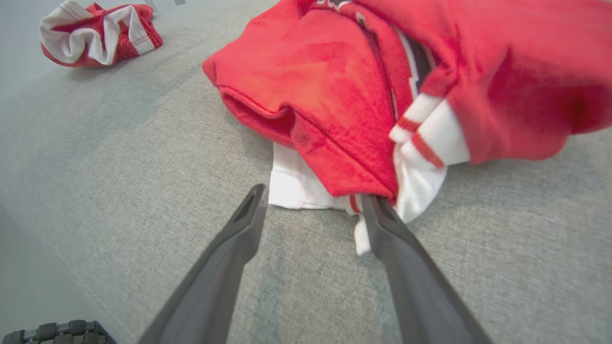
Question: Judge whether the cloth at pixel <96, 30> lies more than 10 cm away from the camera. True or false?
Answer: true

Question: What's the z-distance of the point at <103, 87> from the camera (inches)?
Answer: The point at <103, 87> sits about 10.3 in away.

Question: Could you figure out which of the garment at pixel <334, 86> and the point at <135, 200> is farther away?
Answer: The more distant is the point at <135, 200>.

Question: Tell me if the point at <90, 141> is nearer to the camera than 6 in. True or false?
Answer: false

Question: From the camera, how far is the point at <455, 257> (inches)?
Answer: Estimated at 3.9 in.

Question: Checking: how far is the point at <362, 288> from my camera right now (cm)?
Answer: 10.2 cm from the camera.

